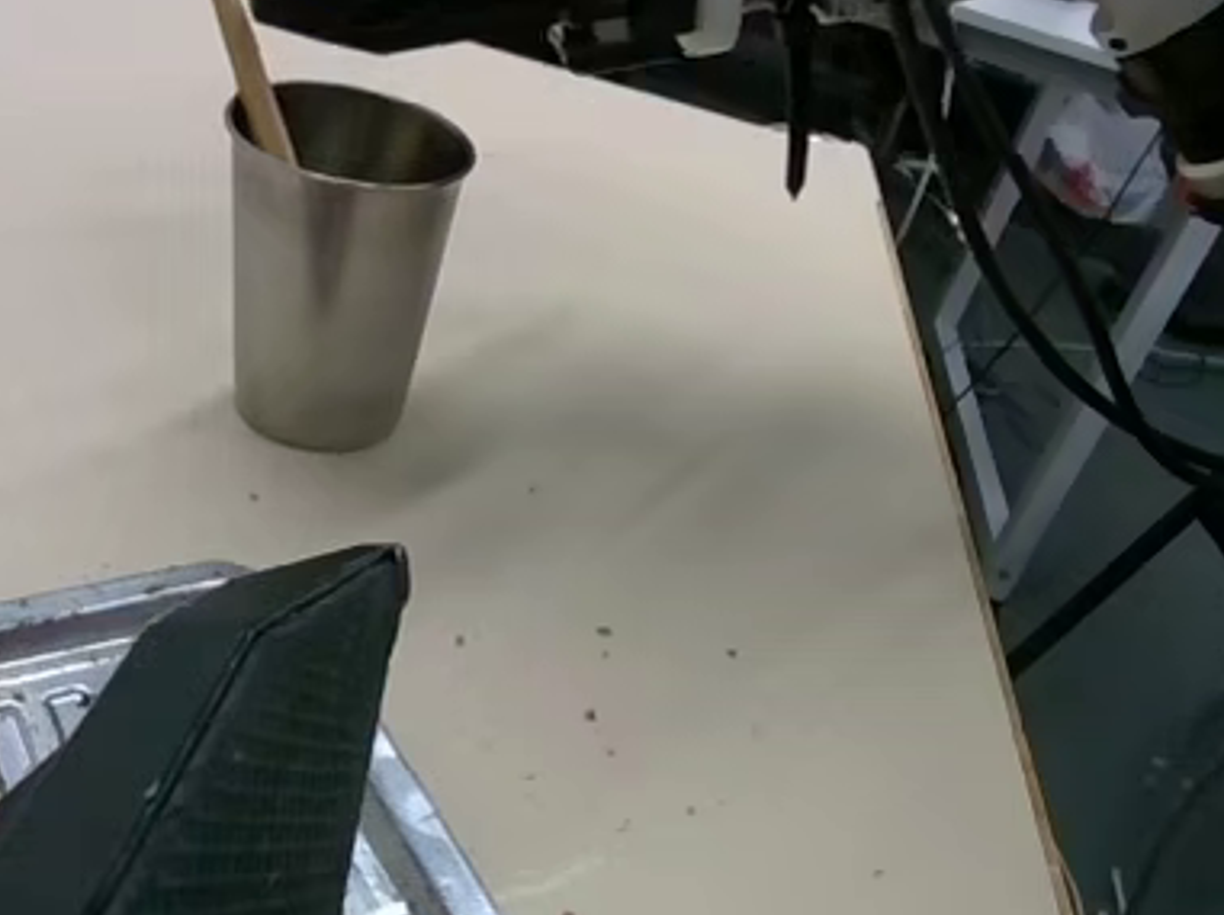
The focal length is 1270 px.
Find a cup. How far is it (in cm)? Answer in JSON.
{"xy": [345, 226], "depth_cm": 31.3}
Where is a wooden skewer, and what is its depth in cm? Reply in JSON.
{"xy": [252, 81], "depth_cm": 30.4}
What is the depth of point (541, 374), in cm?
40.8
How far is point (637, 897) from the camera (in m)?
0.262
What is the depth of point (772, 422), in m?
0.426
